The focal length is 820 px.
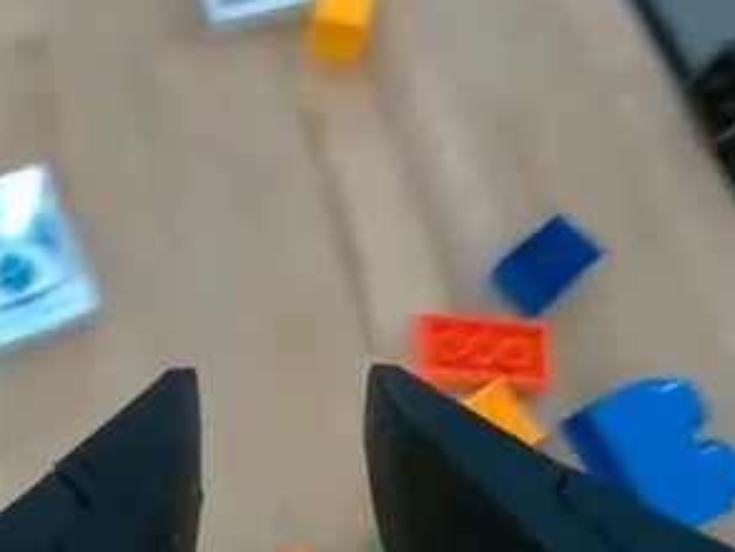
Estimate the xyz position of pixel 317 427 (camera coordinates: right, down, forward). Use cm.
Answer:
(-2.6, 7.4, 40.0)

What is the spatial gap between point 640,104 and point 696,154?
0.043m

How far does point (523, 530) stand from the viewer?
0.068m

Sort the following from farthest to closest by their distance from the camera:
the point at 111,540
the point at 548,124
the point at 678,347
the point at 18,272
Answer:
the point at 548,124 → the point at 678,347 → the point at 18,272 → the point at 111,540

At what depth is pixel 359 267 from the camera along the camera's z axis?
441mm

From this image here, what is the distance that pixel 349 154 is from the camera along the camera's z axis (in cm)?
47.1

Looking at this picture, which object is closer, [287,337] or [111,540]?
[111,540]

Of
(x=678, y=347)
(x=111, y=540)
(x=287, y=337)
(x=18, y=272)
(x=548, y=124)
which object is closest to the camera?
(x=111, y=540)

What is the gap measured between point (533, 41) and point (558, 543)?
50.3 centimetres

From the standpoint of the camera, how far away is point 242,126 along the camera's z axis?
465mm

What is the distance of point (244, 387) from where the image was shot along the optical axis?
401 mm

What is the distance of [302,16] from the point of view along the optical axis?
1.649 feet

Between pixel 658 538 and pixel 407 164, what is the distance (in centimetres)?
41.7

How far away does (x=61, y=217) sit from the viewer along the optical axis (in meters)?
0.399

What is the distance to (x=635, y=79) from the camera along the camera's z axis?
533 millimetres

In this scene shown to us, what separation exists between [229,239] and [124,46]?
146 mm

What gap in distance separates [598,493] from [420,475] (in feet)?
0.063

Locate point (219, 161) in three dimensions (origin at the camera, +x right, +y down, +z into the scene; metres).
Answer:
(-0.084, -0.065, 0.452)

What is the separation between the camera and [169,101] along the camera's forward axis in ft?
1.519

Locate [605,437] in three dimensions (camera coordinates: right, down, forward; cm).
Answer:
(10.3, 7.2, 39.4)

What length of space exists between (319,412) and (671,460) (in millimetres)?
156

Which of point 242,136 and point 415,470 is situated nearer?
point 415,470

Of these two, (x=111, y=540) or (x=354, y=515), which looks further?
(x=354, y=515)
